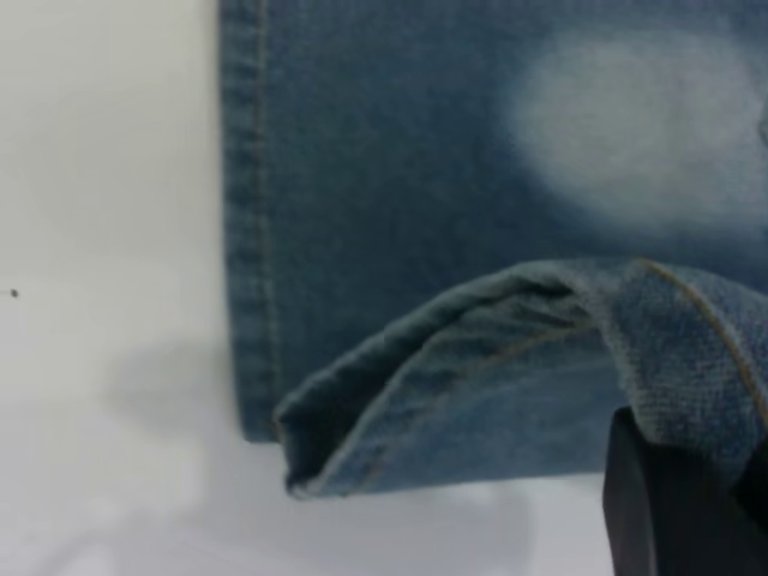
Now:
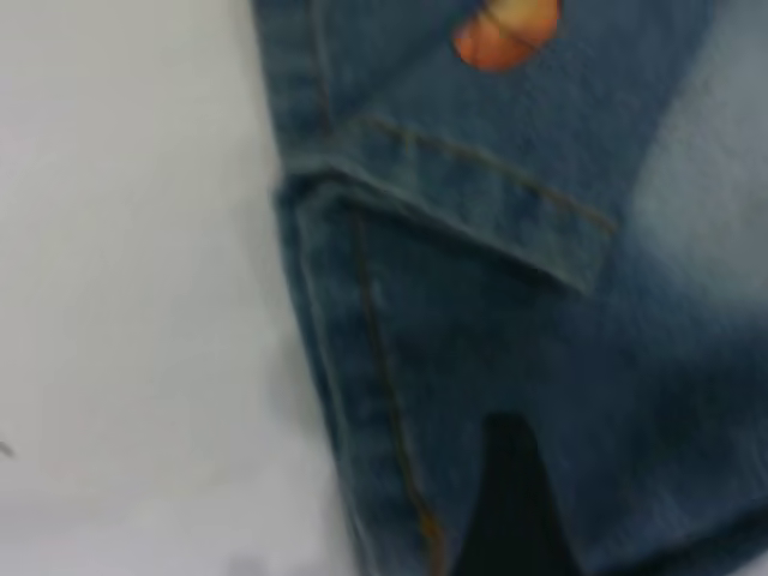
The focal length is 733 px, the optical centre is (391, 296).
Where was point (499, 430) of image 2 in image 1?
on the gripper
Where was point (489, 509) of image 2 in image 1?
on the gripper
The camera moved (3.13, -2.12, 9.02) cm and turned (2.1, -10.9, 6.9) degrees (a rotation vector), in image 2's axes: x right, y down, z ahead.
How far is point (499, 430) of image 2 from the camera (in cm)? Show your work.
Match in image 1: it moves with the camera, so can't triangulate
Depth ~ 11.8 cm
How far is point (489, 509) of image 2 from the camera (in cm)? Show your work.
Match in image 1: it moves with the camera, so can't triangulate
Depth ~ 9.5 cm
